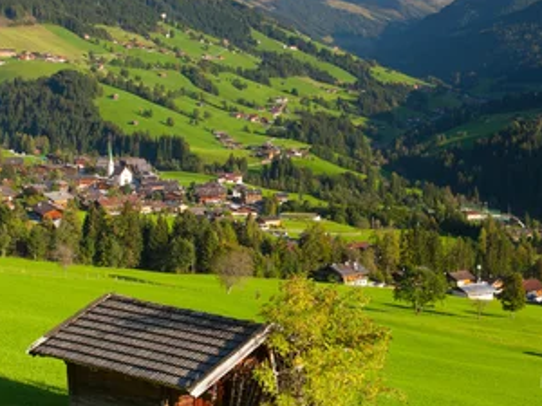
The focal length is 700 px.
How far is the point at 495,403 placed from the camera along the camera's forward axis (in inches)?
1804

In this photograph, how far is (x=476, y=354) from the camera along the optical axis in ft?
217

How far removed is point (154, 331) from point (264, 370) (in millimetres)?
4498

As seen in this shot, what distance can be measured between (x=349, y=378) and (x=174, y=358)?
5.77 meters

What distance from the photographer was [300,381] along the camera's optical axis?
24.0 m

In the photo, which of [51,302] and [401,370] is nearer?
[401,370]

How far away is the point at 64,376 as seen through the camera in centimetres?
3500

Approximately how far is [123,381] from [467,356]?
46436 millimetres

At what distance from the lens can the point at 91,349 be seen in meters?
25.5

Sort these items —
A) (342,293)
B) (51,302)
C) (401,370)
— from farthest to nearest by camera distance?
(51,302) → (401,370) → (342,293)

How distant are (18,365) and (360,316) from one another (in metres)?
19.0

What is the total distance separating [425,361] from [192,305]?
85.0ft

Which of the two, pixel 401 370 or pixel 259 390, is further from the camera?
pixel 401 370

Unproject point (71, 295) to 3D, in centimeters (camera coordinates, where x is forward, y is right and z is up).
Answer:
(7111, -1932, -890)

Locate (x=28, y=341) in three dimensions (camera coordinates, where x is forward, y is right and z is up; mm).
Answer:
(43015, -14092, -8063)

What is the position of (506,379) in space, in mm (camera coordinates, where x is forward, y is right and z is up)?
(55080, 18628, -13949)

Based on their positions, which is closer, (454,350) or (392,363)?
(392,363)

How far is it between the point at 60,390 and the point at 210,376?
11825mm

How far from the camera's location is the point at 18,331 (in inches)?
1830

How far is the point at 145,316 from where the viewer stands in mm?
26387

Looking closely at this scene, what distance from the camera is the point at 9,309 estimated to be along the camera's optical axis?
188 feet

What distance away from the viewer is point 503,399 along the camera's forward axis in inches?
1872

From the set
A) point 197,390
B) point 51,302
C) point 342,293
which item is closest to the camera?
point 197,390
